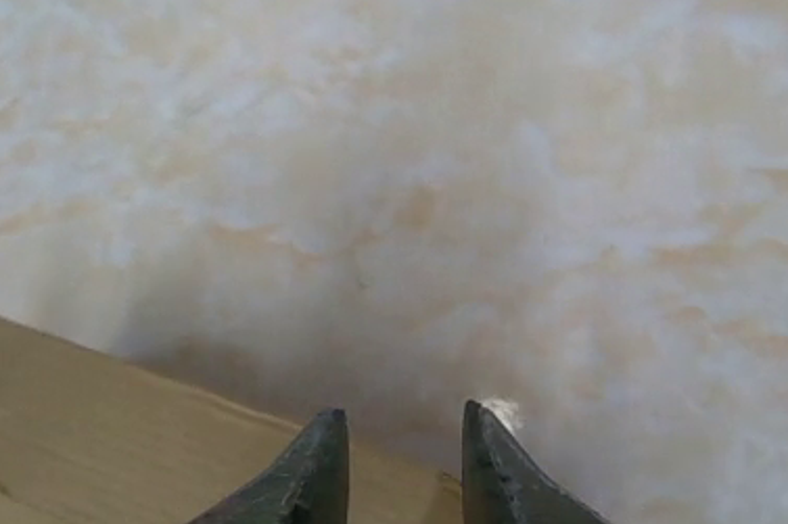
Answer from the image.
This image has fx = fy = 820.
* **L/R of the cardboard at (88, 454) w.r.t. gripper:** Left.
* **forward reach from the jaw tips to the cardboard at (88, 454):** 4.1 centimetres.
